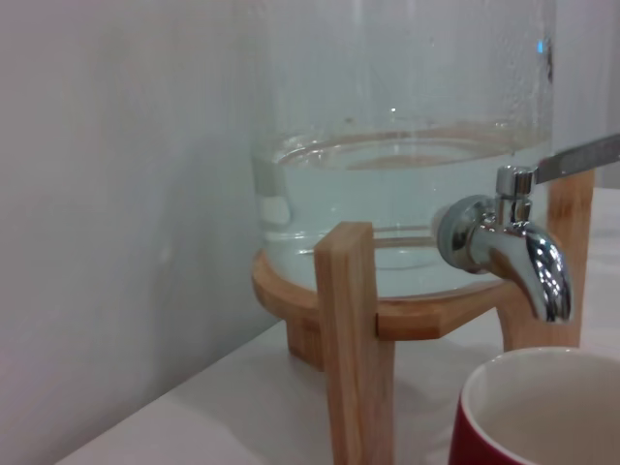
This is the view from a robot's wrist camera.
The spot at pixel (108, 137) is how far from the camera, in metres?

It's 0.340 metres away.

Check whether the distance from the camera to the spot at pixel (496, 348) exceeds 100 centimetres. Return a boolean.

false

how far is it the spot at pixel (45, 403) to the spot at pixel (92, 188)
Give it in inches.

Just about 4.9 inches.

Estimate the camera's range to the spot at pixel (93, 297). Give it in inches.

Estimated at 13.8 inches.

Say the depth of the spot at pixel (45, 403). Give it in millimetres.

It's 338 millimetres away.

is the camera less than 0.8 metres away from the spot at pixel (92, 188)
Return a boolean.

true

